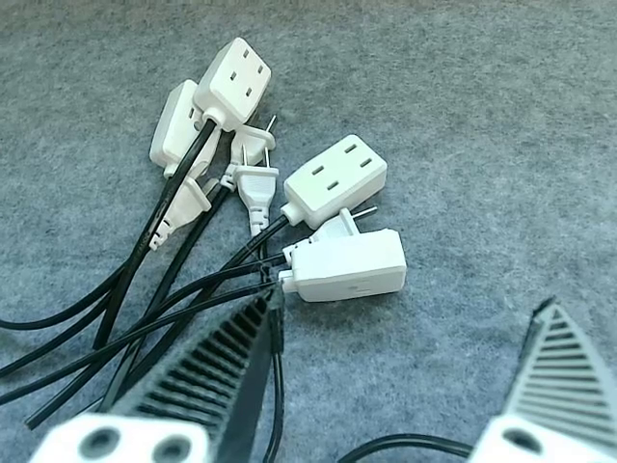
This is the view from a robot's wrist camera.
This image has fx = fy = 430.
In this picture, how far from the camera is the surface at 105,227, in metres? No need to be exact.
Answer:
0.27 metres
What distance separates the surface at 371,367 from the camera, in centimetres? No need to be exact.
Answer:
21 centimetres
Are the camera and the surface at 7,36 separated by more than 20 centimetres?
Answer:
Yes
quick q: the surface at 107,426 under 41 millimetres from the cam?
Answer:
No
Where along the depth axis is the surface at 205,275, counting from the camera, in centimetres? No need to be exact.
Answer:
24 centimetres
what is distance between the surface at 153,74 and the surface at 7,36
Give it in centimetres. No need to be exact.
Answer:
14 centimetres
